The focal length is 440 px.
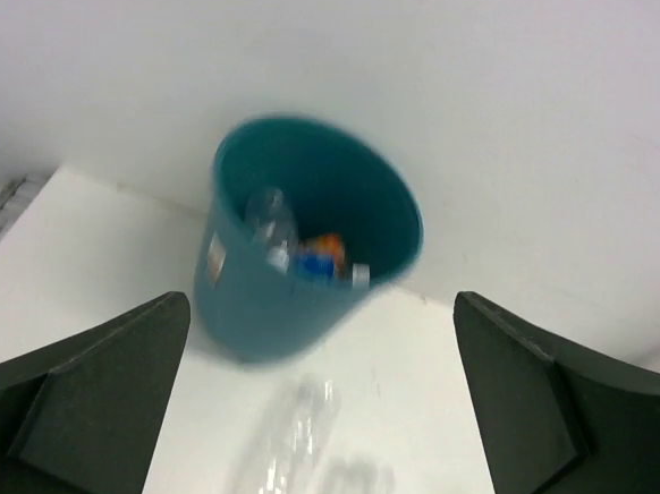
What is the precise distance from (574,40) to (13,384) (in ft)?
1.913

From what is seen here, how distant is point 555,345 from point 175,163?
0.641 meters

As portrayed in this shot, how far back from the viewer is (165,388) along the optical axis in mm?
132

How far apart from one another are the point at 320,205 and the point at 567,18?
368 mm

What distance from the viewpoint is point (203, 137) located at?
61.8 centimetres

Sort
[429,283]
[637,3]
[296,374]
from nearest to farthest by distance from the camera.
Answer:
[637,3]
[296,374]
[429,283]

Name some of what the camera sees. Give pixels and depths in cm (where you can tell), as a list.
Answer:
- bin (255, 303): 47.1 cm
- clear bottle (289, 439)

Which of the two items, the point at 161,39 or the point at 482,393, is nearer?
the point at 482,393

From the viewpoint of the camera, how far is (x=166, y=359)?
5.22 inches

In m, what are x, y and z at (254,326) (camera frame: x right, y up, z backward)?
(-0.087, -0.092, -0.511)

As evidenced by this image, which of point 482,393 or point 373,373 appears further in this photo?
point 373,373

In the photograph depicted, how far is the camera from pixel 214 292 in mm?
508

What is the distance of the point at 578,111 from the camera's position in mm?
544

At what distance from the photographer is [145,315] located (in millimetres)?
121

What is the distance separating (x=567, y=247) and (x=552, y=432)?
0.725 m

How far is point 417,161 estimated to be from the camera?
61.8cm

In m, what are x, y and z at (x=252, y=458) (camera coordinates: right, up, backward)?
(-0.097, -0.265, -0.551)

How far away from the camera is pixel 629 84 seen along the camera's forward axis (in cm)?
51.5
